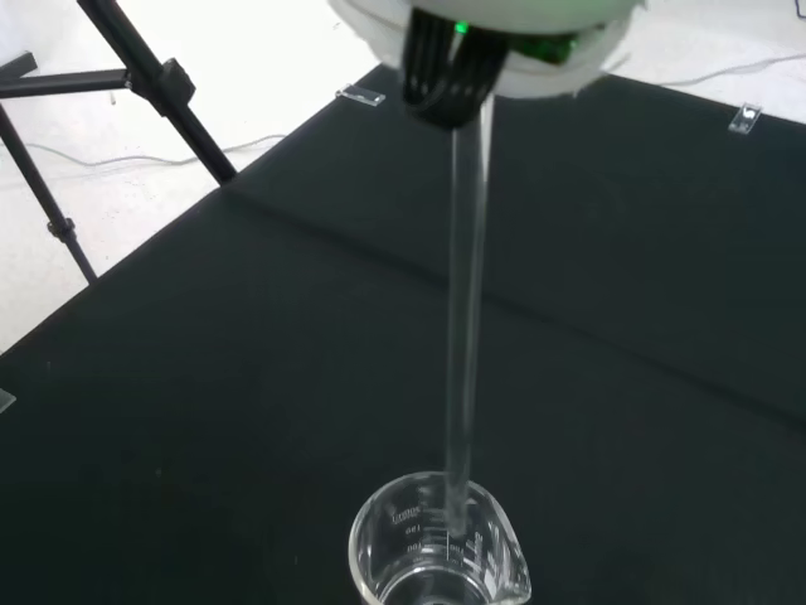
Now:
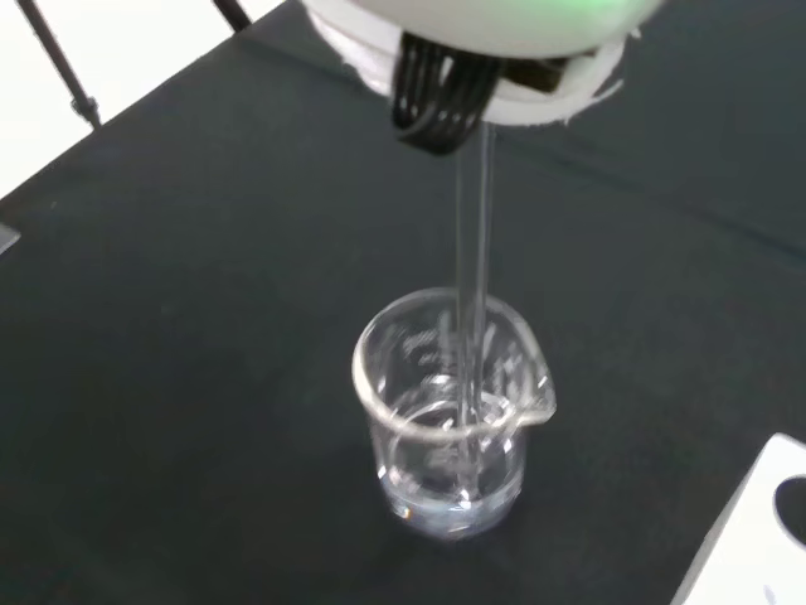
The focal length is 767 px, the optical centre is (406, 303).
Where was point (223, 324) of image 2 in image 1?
[214, 484]
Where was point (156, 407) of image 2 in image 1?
[152, 573]
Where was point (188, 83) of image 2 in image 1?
[176, 238]
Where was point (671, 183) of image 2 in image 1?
[626, 333]
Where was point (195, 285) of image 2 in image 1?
[187, 444]
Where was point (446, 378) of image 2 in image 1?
[430, 546]
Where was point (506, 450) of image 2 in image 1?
out of view
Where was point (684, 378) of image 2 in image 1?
[647, 530]
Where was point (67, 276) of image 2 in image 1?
[63, 438]
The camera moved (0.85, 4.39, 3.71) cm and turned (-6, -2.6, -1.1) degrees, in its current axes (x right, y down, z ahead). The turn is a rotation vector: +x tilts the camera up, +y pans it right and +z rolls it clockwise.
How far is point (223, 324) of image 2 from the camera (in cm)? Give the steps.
Match in image 1: (214, 484)
Lens distortion: small
Without the rotation = (214, 484) rotated by (6, 2.6, 1.1) degrees = (251, 396)
Shift in y = 396 − 324 = 72 px
Pixels from centre = 396 − 303 = 93 px
Depth = (focal length × move down − pixels from centre × move ahead) / shift = (767 × 4.39 − 93 × 3.71) / 72 = (3367.13 − 345.03) / 72 = 3022.1 / 72 = 42.0 cm
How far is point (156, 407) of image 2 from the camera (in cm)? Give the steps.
Match in image 1: (152, 573)
Lens distortion: small
Without the rotation = (152, 573) rotated by (6, 2.6, 1.1) degrees = (193, 478)
Shift in y = 478 − 407 = 71 px
Pixels from centre = 478 − 303 = 175 px
Depth = (focal length × move down − pixels from centre × move ahead) / shift = (767 × 4.39 − 175 × 3.71) / 71 = (3367.13 − 649.25) / 71 = 2717.88 / 71 = 38.3 cm
